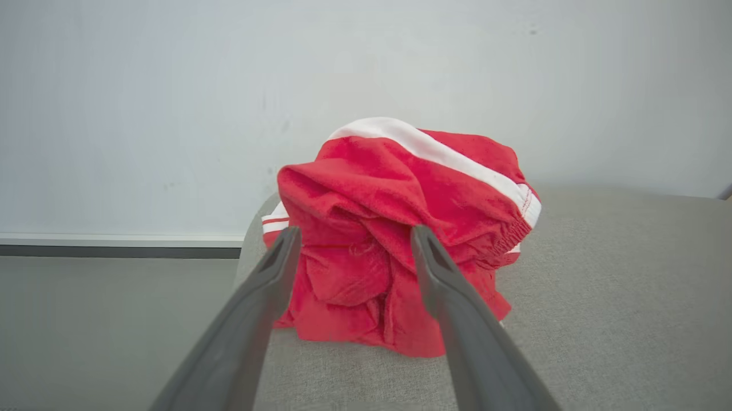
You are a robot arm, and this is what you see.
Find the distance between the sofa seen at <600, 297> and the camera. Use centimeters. Estimated at 24.8cm.
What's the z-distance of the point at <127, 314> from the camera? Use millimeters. The camera is 521mm from the point at <127, 314>.
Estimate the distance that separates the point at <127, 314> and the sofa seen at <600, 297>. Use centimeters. approx 74.0cm
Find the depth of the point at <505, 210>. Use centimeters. Somewhere near 16.6cm.
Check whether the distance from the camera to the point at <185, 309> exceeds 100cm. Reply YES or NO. NO
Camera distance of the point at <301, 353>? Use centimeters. Somewhere near 20.8cm.
